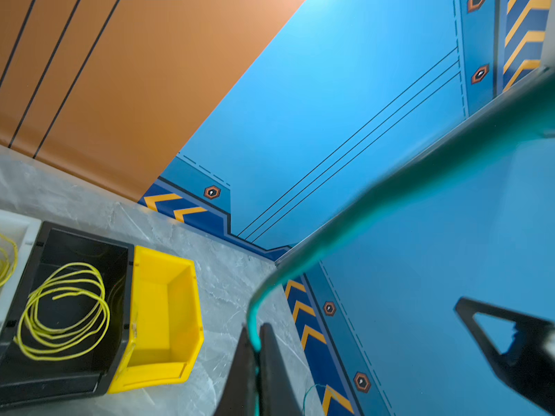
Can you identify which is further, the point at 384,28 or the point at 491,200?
the point at 491,200

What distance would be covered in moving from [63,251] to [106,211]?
15.2 centimetres

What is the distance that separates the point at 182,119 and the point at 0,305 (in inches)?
14.49

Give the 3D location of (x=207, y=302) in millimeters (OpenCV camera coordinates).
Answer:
(-163, 203, 531)

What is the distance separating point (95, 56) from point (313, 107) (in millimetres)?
420

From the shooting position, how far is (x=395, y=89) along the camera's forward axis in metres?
0.583

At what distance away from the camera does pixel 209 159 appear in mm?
544

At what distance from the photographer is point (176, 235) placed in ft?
1.874

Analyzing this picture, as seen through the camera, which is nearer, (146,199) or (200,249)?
(146,199)

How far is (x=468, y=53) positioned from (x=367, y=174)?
0.345 metres

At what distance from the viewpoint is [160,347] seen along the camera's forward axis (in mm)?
387

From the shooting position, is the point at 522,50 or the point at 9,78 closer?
the point at 9,78

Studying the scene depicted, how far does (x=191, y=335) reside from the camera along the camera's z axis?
383mm

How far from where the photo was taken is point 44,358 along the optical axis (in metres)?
0.249

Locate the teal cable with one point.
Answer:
(438, 167)

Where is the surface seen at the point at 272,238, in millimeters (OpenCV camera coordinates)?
(-23, 102, 853)

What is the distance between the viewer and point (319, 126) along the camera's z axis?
58.3 cm

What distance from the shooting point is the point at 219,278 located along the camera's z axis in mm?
608
